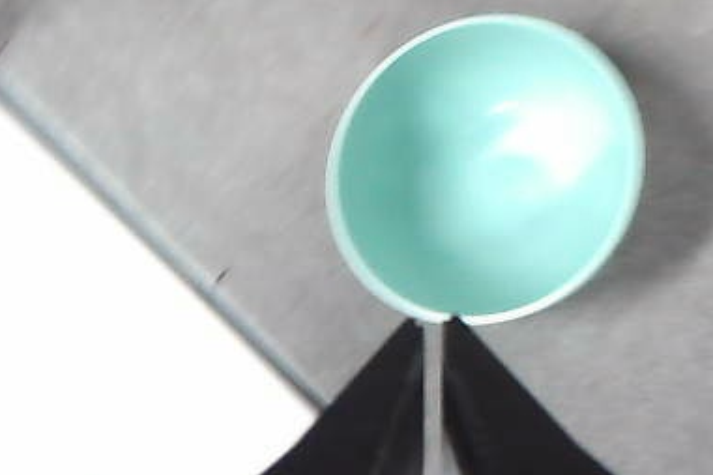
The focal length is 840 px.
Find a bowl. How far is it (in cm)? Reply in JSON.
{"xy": [487, 167], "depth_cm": 36.4}
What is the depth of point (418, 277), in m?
0.327
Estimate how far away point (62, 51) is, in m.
0.486
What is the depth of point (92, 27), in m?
0.484
